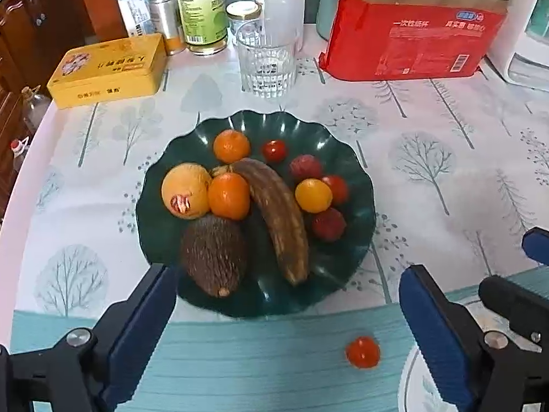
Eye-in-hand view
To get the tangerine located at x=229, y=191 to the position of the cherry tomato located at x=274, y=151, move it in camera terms 4.0 cm right, 4.2 cm up and 6.4 cm forward.
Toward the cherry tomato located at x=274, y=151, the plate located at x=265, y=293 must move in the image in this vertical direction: up.
